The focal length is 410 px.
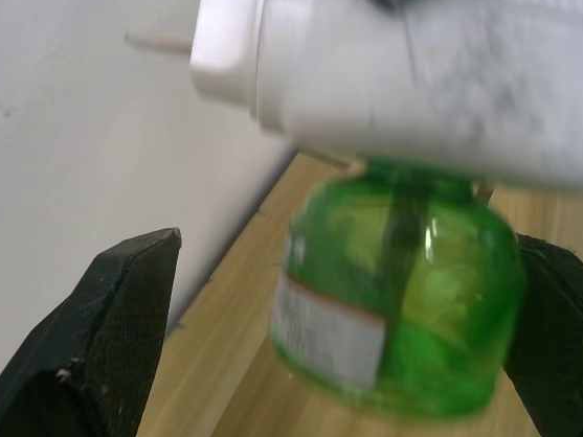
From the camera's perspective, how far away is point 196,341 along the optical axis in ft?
0.813

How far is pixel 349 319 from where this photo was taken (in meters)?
0.073

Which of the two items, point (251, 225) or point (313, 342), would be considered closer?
point (313, 342)

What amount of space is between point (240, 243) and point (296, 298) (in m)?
0.220

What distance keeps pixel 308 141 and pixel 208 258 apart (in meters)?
0.239

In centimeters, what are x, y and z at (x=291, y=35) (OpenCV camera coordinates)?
(0.0, -2.6, 5.8)

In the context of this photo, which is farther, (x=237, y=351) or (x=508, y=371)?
(x=237, y=351)

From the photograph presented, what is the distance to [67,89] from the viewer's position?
17.4 centimetres

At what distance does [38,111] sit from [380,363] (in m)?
0.169

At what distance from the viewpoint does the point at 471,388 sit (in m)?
0.072

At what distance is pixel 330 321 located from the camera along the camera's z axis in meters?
0.074

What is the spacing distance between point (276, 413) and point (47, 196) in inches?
6.10

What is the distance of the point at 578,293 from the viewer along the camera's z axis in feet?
0.223

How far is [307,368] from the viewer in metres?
0.076

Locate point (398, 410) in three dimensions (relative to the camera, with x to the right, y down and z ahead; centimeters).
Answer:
(1.9, 3.4, 7.5)

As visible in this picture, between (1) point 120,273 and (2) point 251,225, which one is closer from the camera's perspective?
(1) point 120,273

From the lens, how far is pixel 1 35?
146 mm
